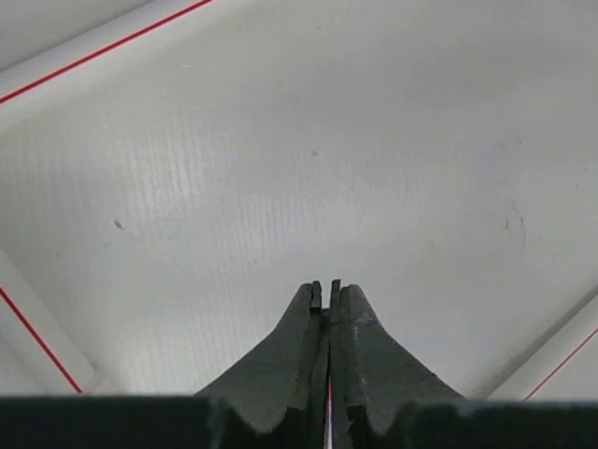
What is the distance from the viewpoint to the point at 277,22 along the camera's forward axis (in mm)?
367

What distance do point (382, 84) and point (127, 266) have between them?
209 millimetres

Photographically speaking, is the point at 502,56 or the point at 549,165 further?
the point at 549,165

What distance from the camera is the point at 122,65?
0.33 meters

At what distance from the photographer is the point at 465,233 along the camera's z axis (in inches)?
17.38

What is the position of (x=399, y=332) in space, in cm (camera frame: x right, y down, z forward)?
(7.6, 8.1, 42.7)

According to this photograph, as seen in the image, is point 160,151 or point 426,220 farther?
point 426,220

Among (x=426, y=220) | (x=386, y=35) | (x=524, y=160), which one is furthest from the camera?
(x=524, y=160)

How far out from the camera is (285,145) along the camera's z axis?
377 mm

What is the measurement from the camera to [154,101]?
343 mm

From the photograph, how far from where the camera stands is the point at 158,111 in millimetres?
345

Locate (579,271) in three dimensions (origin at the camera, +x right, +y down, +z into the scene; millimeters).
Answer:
(251, 42, 495)

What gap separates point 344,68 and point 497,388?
0.29 m

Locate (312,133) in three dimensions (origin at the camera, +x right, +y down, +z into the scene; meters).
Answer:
(0.009, -0.060, 0.383)

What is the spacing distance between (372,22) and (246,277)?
19.3cm

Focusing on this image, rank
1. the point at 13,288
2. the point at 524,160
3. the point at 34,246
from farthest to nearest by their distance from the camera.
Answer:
the point at 524,160, the point at 34,246, the point at 13,288

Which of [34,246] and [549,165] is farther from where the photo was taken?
[549,165]

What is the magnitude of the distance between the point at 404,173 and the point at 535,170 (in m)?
0.13

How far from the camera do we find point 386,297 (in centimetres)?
41.9

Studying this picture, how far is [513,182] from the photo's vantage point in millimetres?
456

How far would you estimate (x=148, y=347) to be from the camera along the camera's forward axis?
35.6 centimetres

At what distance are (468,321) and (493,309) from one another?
0.087 ft

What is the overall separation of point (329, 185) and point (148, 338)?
153 mm
